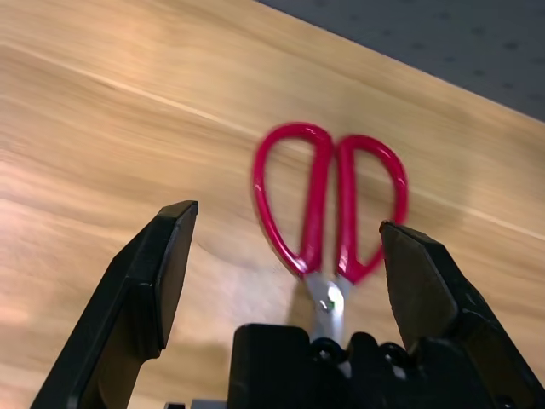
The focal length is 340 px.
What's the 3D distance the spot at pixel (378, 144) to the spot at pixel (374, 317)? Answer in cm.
9.5

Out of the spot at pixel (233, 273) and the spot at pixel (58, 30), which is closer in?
spot at pixel (233, 273)

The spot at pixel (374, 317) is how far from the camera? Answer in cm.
16.4

